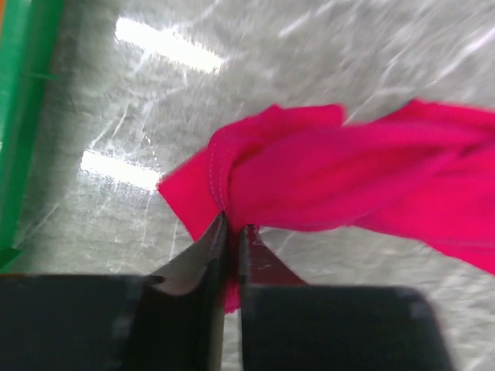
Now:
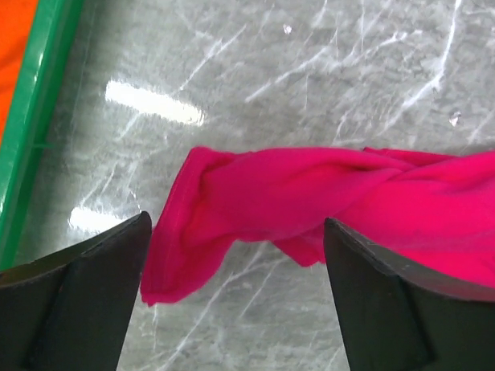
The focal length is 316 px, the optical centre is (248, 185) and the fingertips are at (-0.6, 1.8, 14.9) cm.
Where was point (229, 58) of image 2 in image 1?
out of view
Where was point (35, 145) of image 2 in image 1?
[36, 75]
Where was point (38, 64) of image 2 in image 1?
out of view
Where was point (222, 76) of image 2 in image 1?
[253, 2]
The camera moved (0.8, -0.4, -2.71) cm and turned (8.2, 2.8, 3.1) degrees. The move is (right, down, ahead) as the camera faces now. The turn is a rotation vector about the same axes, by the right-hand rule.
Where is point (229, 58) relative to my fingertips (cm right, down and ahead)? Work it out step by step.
In image 1: out of view, so can't triangulate
Estimated depth ≈ 24.5 cm
Right of the camera ≈ -1.5 cm
Down from the camera ≈ -10.0 cm
Offset = (right, down, depth) - fingertips = (-1.5, -10.0, 24.5) - (-0.6, 1.8, 14.9) = (-0.9, -11.8, 9.6) cm
Between the fingers? no
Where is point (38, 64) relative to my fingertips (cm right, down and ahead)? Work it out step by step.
In image 1: out of view, so can't triangulate
Estimated depth ≈ 16.7 cm
Right of the camera ≈ -11.3 cm
Down from the camera ≈ -6.5 cm
Offset = (right, down, depth) - fingertips = (-11.3, -6.5, 16.7) - (-0.6, 1.8, 14.9) = (-10.7, -8.3, 1.8) cm
Between the fingers? no
